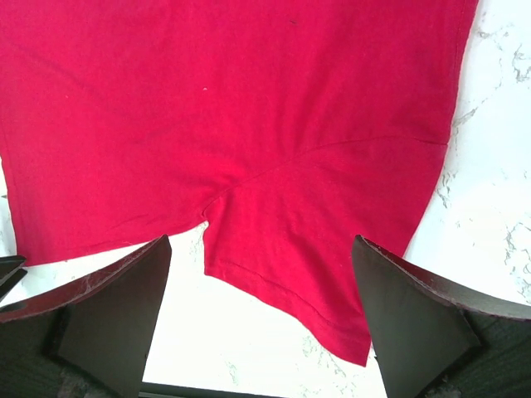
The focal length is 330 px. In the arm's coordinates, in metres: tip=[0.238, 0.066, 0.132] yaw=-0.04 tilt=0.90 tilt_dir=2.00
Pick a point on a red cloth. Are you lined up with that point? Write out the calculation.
Red cloth: pixel (286, 123)
Going straight down, the gripper lands at: (337, 213)
Gap right in the image ~ -0.041 m
Gap up in the image ~ 0.071 m
Image right, in the arm's axes = (cos(yaw), sin(yaw)) = (cos(-0.04), sin(-0.04)) = (0.999, -0.040)
Image up, in the arm's axes = (-sin(yaw), cos(yaw)) = (0.040, 0.999)
Move = gap right * image right + gap up * image up = -0.041 * (0.999, -0.040) + 0.071 * (0.040, 0.999) = (-0.038, 0.073) m
Goal = tip + move = (0.238, 0.066) + (-0.038, 0.073) = (0.200, 0.139) m
Distance to move = sqrt((-0.038)**2 + 0.073**2) = 0.082 m
Lined up (within 0.02 m)? 0.082 >= 0.02, so no
